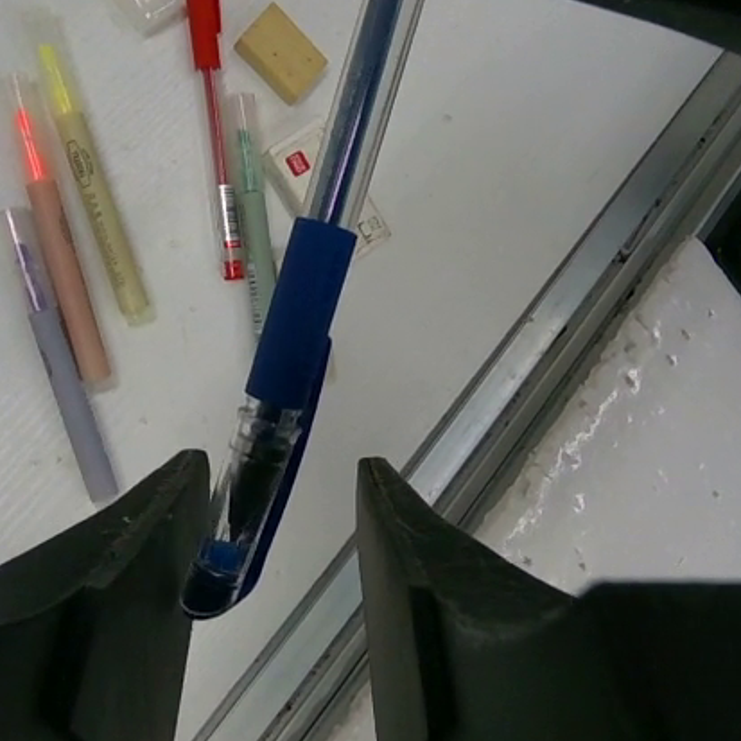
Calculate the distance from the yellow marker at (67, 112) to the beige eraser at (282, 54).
8.7cm
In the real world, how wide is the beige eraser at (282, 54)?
3.3cm
